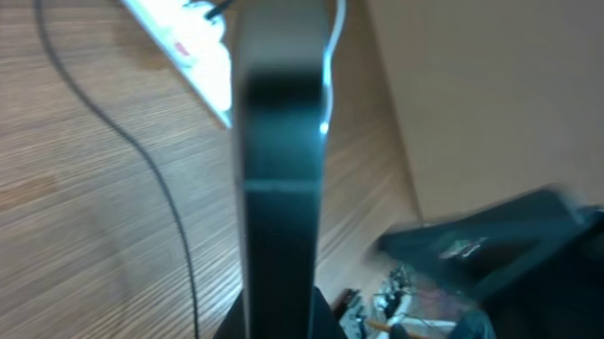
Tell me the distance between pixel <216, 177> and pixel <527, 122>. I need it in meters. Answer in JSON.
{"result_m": 0.641}
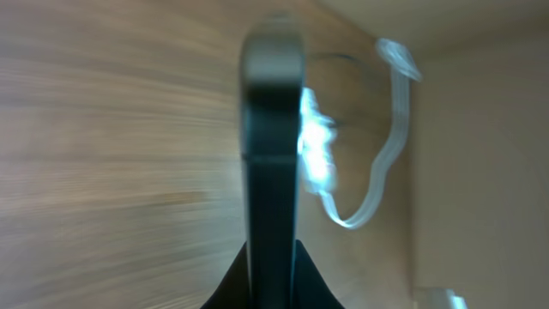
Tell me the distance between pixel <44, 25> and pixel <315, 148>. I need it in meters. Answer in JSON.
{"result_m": 0.413}
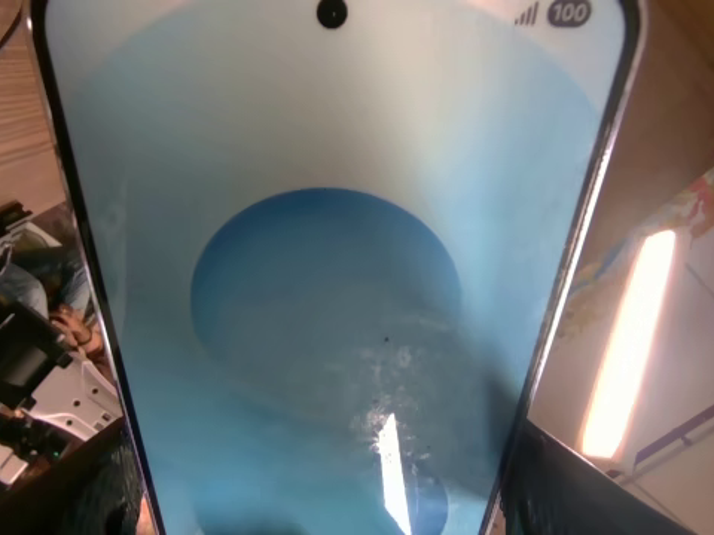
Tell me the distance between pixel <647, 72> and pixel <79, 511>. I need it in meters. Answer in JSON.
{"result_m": 0.944}
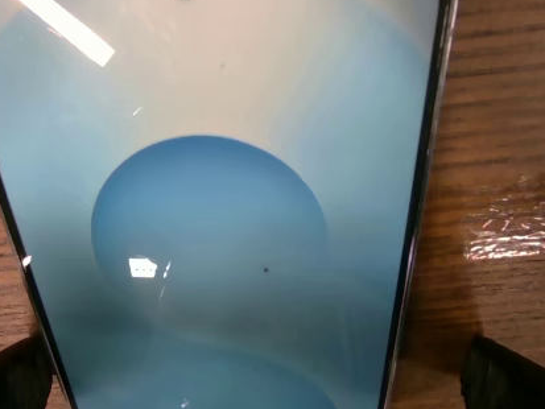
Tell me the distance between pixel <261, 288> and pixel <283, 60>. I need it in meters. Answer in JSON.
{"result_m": 0.043}
